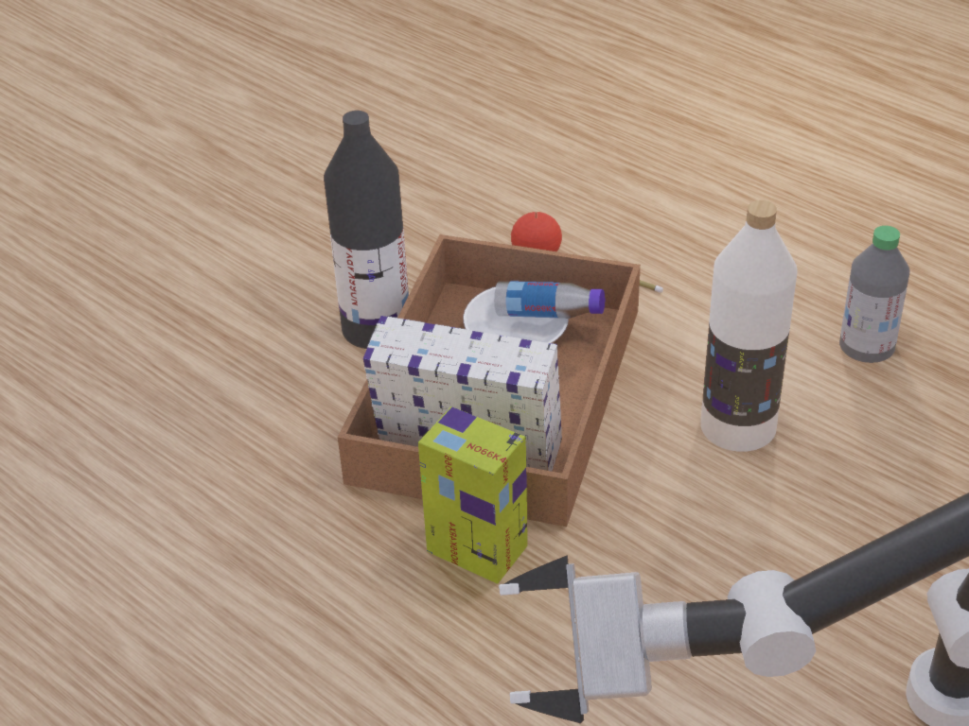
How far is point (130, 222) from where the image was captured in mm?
2153

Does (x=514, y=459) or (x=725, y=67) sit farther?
(x=725, y=67)

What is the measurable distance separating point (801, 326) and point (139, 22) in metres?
1.255

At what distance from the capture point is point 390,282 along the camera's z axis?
6.162 ft

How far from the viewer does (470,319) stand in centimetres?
193.0

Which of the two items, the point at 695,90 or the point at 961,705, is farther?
the point at 695,90

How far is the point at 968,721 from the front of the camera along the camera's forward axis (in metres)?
1.481

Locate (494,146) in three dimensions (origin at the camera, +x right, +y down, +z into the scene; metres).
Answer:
(0.014, -0.315, 2.266)

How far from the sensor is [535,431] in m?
1.689

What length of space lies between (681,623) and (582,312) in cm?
61.9

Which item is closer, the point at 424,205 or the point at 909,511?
the point at 909,511

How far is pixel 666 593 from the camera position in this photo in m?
1.635

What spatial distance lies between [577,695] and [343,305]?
69.9cm

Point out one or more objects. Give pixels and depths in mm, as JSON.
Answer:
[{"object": "box", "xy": [464, 380], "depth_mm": 1653}]

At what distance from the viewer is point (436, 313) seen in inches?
78.07

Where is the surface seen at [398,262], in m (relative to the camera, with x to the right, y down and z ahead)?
(-0.103, -0.121, 1.873)

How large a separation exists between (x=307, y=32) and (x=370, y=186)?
829mm

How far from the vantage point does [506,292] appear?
6.256ft
